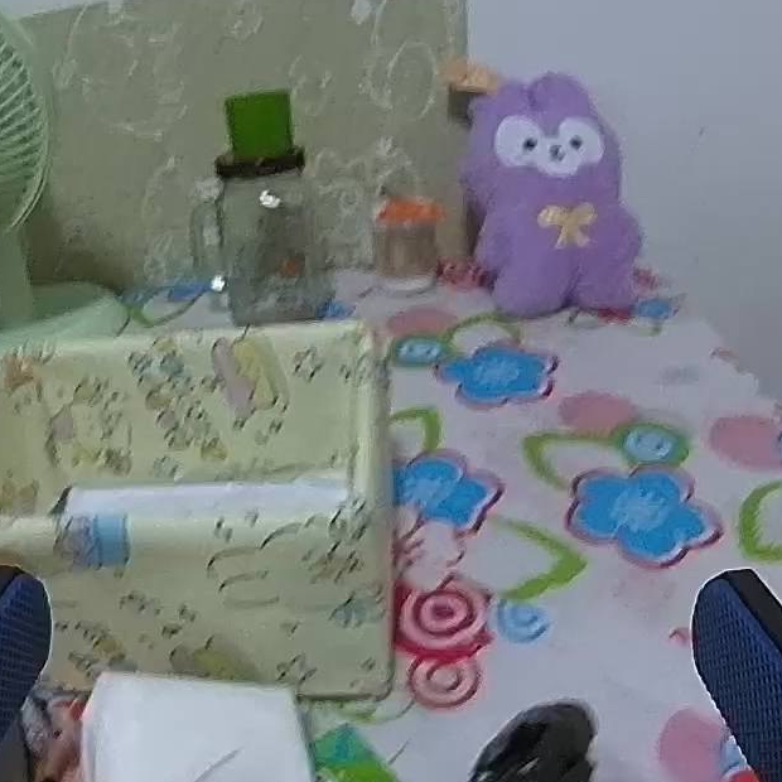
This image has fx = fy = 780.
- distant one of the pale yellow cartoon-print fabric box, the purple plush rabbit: purple plush rabbit
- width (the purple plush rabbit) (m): 0.119
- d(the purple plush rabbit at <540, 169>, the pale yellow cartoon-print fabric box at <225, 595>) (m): 0.449
